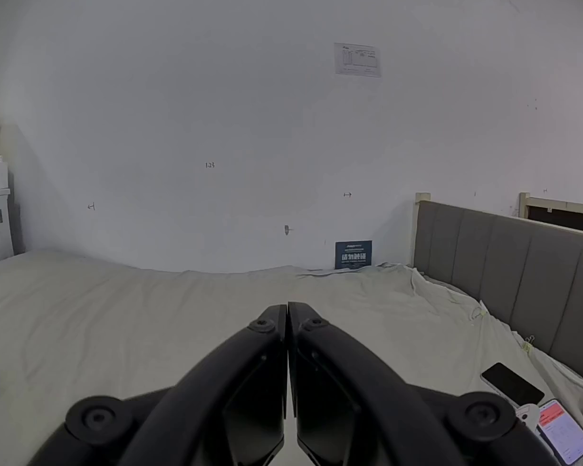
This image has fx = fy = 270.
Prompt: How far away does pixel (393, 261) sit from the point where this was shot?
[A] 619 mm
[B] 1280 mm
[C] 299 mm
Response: B

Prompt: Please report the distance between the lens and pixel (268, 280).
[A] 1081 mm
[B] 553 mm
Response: A

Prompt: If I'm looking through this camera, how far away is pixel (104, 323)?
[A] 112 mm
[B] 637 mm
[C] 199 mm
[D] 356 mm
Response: B

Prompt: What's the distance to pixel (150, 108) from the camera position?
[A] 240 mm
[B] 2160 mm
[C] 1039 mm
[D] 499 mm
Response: C

